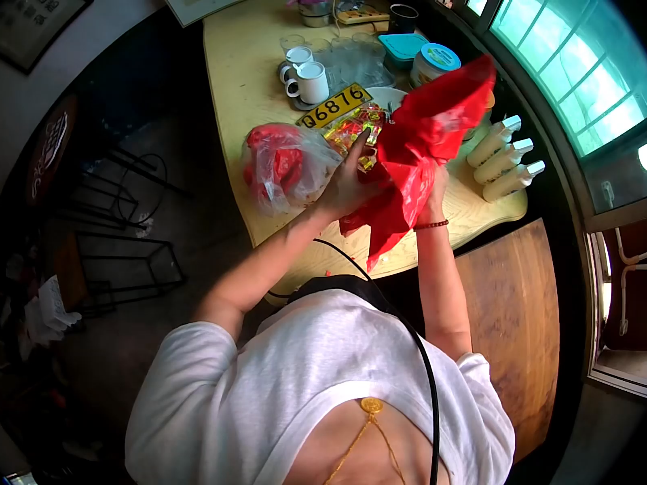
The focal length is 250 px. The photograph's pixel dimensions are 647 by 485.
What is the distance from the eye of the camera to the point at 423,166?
29.2 centimetres

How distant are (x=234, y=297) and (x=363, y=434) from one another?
244 mm

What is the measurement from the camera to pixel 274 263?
1.127 ft

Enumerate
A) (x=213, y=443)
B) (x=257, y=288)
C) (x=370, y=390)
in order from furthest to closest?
(x=257, y=288) > (x=370, y=390) > (x=213, y=443)

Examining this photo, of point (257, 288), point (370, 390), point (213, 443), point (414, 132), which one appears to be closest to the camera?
point (213, 443)

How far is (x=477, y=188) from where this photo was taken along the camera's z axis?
2.018ft

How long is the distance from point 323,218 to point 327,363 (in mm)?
187

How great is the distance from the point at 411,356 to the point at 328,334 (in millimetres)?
95

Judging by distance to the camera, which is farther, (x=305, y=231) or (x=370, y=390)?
(x=305, y=231)

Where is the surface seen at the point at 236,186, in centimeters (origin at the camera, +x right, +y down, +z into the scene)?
(-24.8, -16.0, 67.1)

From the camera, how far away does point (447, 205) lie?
2.017ft

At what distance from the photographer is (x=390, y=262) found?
2.009 ft

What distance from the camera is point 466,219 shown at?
609 millimetres

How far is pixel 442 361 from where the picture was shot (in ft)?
0.757

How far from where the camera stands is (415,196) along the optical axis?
269mm

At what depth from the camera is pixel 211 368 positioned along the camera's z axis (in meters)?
0.199

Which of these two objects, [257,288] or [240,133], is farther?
[240,133]

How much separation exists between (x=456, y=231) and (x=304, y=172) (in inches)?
16.82

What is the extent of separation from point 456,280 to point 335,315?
0.206 m

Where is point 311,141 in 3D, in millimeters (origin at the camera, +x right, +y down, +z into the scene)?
(-22, -216, 503)

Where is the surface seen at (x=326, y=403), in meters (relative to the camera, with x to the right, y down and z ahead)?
(0.005, 0.135, 0.178)

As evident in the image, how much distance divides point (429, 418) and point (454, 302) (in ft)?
0.678
